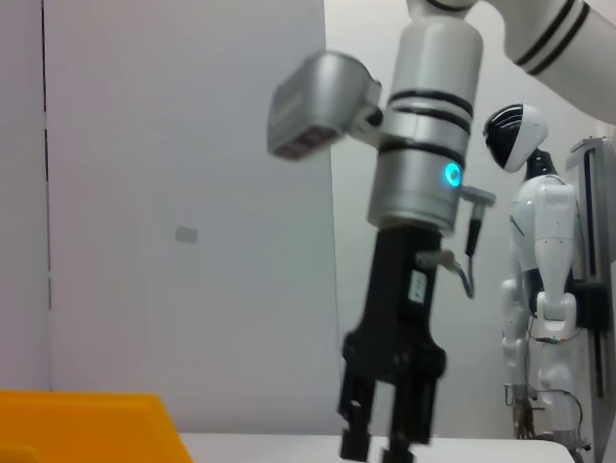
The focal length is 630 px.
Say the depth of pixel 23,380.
82.4 centimeters
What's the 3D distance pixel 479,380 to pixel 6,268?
223.5 centimeters
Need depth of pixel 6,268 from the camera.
79.1 centimeters
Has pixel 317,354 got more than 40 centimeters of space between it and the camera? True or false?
true
